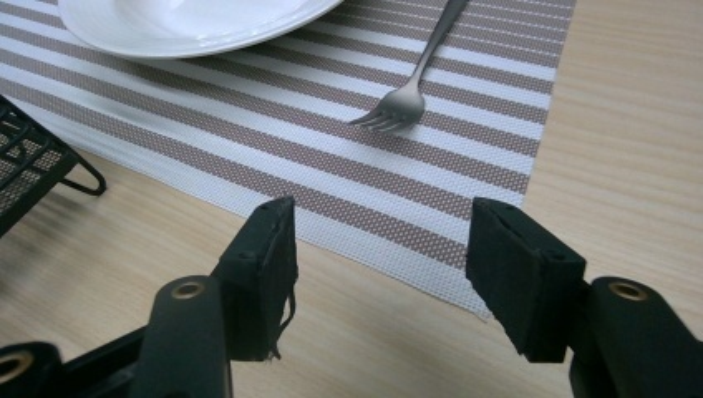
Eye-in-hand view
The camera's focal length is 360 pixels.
Q1. i need the depth for the fork at <407, 92>
Report lengths in cm. Roughly is fine. Leave out the unit.
A1. 20

Q2. What is the true 3D distance from the point at <407, 267> to the fork at <407, 92>, in cm? Roughly is fine. Leave out the unit.
A2. 10

Q3. More than 10 cm between the camera and the point at <561, 38>? (Y/N)
A3. Y.

Q4. Need depth of the point at <523, 364> from the camera. Report lengths in cm. Roughly is fine. Leave out the unit.
A4. 13

Q5. Give me the depth of the point at <592, 229>. Report lengths in cm. Roughly is fine. Leave out the unit.
A5. 15

Q6. Estimate the depth separation of the point at <436, 87> relative to the point at <407, 267>. Report lengths in cm. Roughly is fine. Leave out the unit.
A6. 5

Q7. How far does the point at <693, 176> lie from the point of view of this shot, in cm? Roughly is fine. Leave out the unit.
A7. 16

Q8. Tell me the distance between the camera and the point at <264, 106>. Report lengths in cm. Roughly is fine. Leave out the unit.
A8. 21

